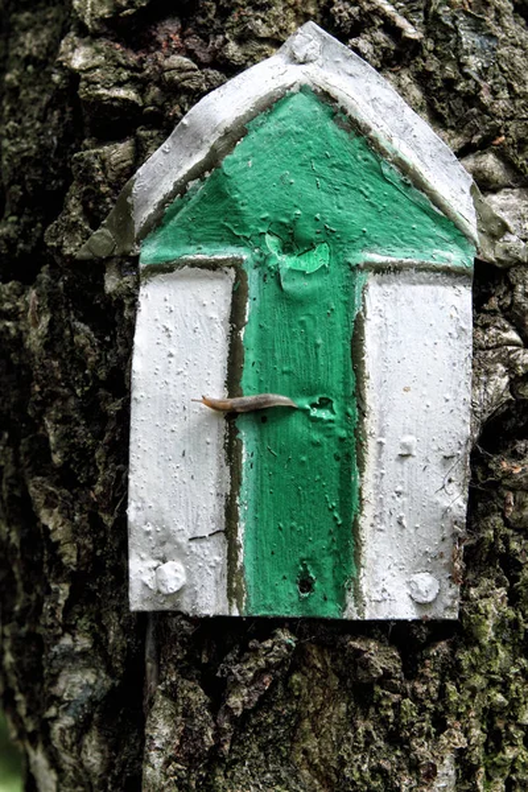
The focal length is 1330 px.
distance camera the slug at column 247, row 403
39.1 centimeters.
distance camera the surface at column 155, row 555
39.8 centimeters.
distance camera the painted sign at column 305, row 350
39.4 centimeters.
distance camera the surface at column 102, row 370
41.9 centimeters.
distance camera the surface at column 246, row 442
39.4 centimeters.
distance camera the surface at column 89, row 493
42.3 centimeters.
